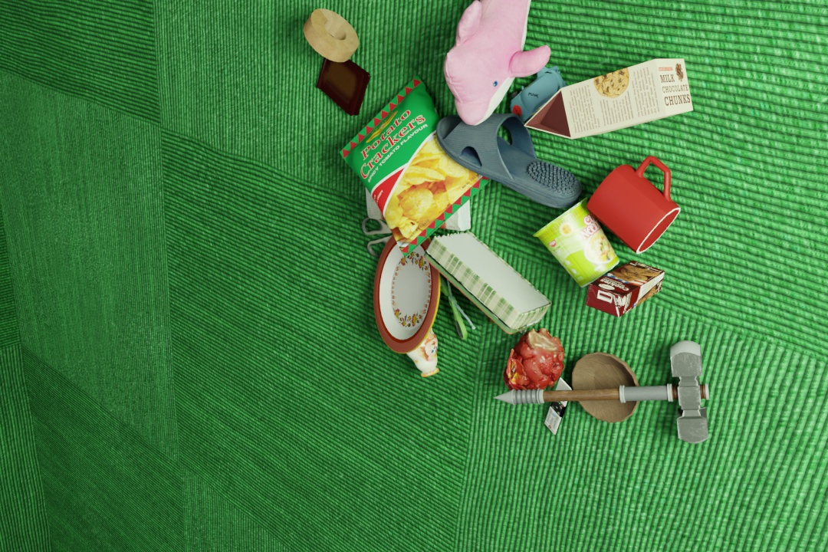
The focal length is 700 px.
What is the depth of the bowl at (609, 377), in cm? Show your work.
Opposite edges: (604, 352), (604, 421)
Actual size: about 10.9 cm
Size in pixels = 421 - 352 = 69 px
Distance = focal length * actual size / size in pixels = 700 * 10.9 / 69 = 110.6 cm
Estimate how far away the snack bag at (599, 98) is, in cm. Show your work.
Opposite edges: (526, 122), (688, 81)
Actual size: about 23.0 cm
Size in pixels = sqrt((688 - 526)^2 + (122 - 81)^2) = 167 px
Distance = focal length * actual size / size in pixels = 700 * 23.0 / 167 = 96.4 cm
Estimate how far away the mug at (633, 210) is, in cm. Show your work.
Opposite edges: (667, 166), (610, 230)
Actual size: about 11.9 cm
Size in pixels = sqrt((667 - 610)^2 + (230 - 166)^2) = 86 px
Distance = focal length * actual size / size in pixels = 700 * 11.9 / 86 = 96.9 cm
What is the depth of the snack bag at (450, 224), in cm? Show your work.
Opposite edges: (366, 204), (471, 217)
Actual size: about 18.8 cm
Size in pixels = sqrt((471 - 366)^2 + (217 - 204)^2) = 106 px
Distance = focal length * actual size / size in pixels = 700 * 18.8 / 106 = 124.2 cm
